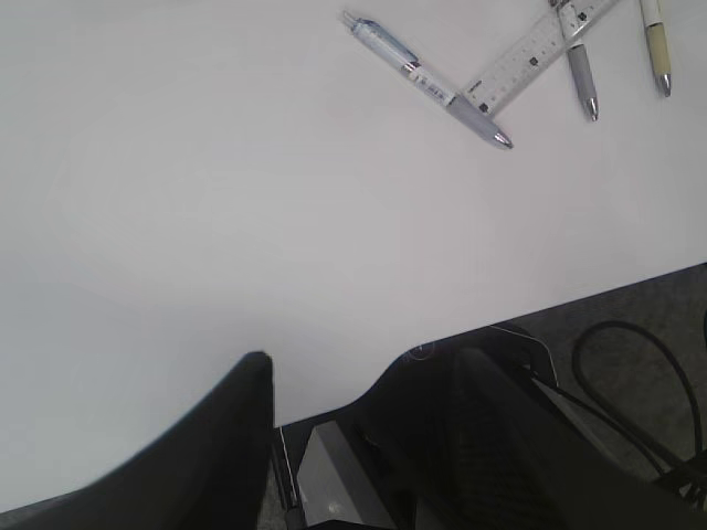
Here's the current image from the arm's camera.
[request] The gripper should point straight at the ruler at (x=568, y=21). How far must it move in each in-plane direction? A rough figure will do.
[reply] Right 151 millimeters, up 83 millimeters.
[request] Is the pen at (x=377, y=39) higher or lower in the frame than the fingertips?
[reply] Higher.
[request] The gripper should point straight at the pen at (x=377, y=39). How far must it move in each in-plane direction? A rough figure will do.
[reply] Right 11 millimeters, up 72 millimeters.
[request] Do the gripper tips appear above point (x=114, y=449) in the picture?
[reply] Yep.
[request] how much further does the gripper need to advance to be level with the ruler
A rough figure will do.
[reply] 330 millimeters.
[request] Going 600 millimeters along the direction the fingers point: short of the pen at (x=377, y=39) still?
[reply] Nope.
